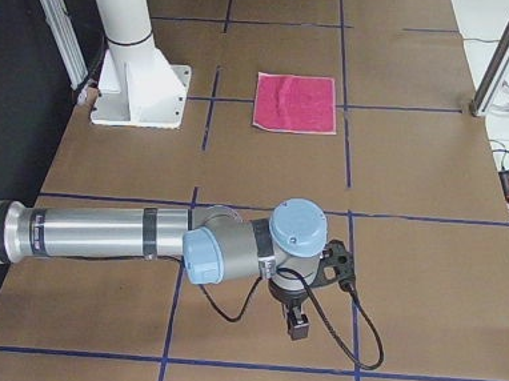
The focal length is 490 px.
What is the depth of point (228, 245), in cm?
63.9
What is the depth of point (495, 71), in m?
1.31
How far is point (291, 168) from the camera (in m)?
1.32
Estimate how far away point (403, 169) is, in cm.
131.8
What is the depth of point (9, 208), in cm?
72.4
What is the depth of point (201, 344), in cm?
104.2
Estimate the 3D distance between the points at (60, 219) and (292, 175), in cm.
70.1
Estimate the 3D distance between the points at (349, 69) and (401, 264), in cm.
71.0
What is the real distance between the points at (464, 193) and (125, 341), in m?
0.91
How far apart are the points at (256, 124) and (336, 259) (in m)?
0.73
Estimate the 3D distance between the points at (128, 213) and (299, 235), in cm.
28.3
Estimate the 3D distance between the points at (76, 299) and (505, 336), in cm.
94.0
